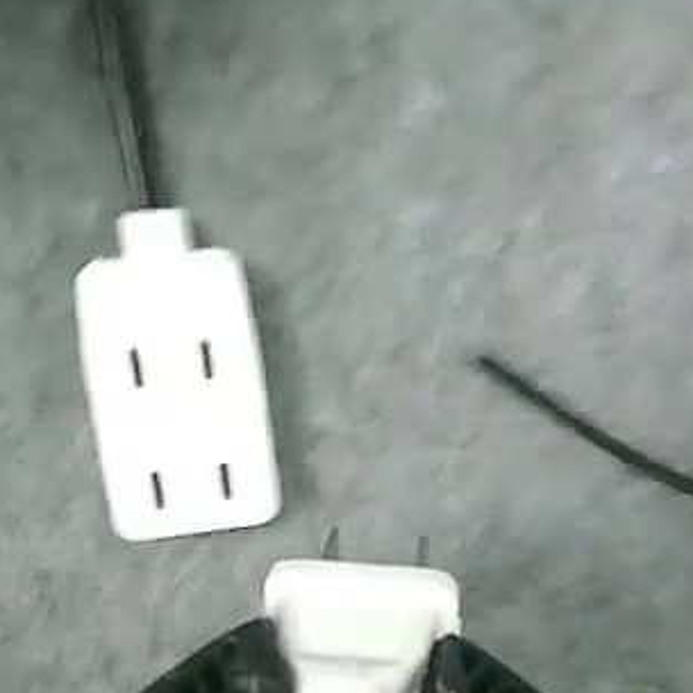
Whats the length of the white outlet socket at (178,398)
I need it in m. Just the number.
0.056

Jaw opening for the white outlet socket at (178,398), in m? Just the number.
0.030

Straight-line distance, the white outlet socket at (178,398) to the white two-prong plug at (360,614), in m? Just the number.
0.070

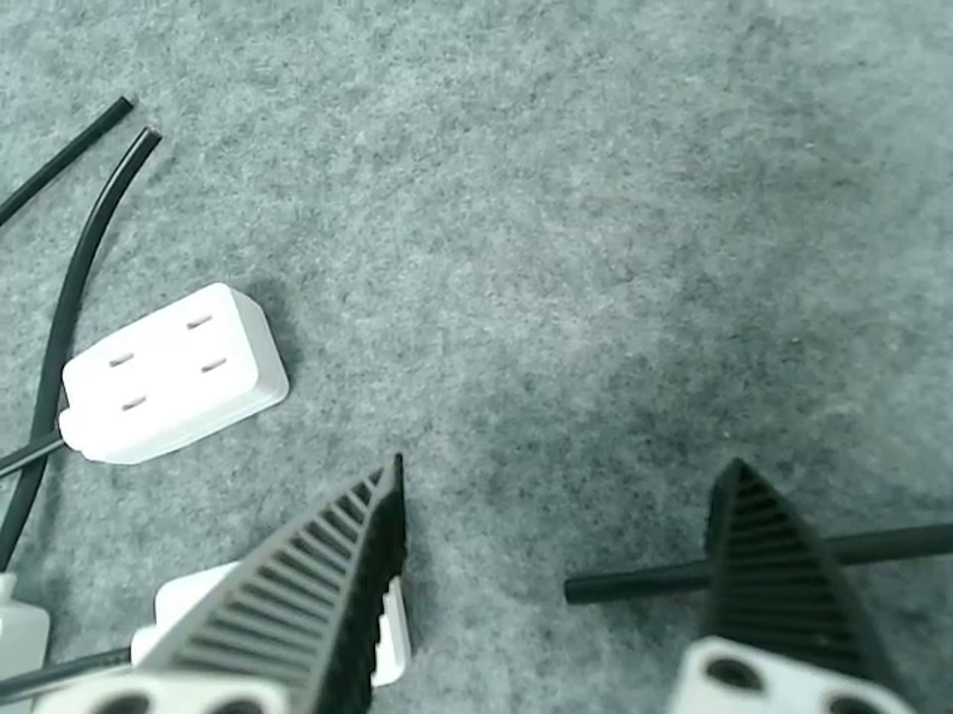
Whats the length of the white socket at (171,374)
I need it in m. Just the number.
0.057

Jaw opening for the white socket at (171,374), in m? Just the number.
0.033

